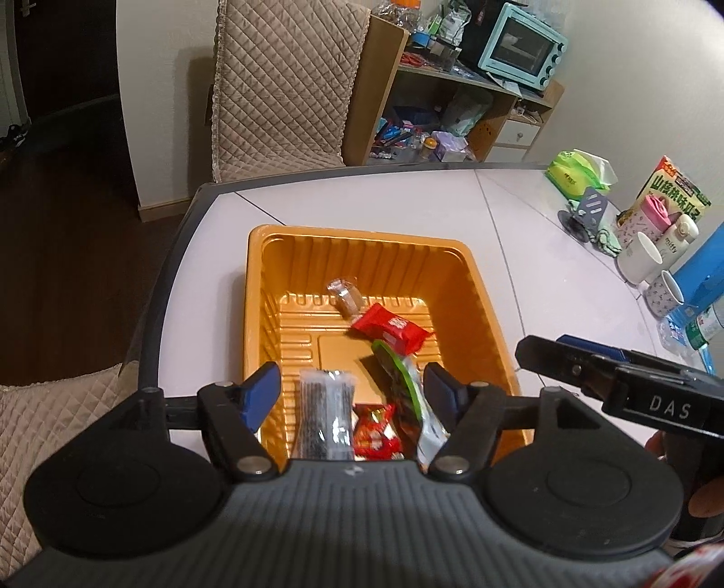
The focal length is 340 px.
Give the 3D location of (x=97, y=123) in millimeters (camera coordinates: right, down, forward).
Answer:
(-1709, -1087, 1563)

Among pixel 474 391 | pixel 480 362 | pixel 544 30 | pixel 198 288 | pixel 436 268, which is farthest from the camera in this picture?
pixel 544 30

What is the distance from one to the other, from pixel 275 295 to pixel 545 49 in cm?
144.8

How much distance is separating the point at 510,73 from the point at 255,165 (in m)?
1.022

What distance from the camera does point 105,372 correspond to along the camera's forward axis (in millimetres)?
504

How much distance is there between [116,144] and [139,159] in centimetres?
79.2

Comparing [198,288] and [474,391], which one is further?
[198,288]

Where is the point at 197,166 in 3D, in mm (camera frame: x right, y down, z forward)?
(-621, -475, 1182)

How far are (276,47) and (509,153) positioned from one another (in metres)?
1.066

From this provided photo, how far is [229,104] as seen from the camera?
31.50 inches

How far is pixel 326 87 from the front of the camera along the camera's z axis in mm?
895

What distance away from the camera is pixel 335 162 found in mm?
1098

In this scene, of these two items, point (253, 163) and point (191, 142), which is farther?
point (191, 142)

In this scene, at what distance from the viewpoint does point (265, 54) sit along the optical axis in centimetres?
73.8

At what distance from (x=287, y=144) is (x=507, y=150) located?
929 mm

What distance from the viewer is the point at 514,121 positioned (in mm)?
1144

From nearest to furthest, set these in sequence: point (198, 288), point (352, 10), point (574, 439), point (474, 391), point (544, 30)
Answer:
point (574, 439) < point (474, 391) < point (198, 288) < point (352, 10) < point (544, 30)

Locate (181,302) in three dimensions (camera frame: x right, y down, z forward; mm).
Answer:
(-166, 16, 295)

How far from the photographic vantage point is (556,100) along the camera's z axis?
3.665 ft

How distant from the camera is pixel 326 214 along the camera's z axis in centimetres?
41.2

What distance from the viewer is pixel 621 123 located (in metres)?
0.895

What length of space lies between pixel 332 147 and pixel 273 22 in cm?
48.4
